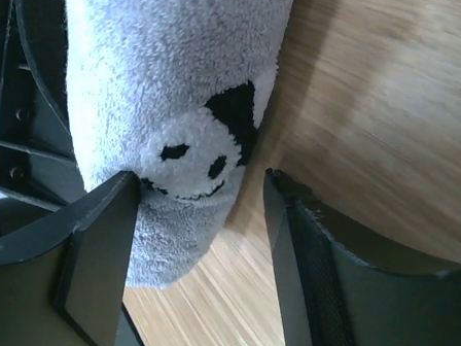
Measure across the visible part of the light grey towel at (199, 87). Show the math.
True span: about 6.9 cm
Edges: (67, 87), (272, 87)
Span in pixels = 272 - 67 = 205 px
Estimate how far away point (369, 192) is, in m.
0.118
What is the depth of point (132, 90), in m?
0.117
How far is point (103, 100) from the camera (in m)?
0.123
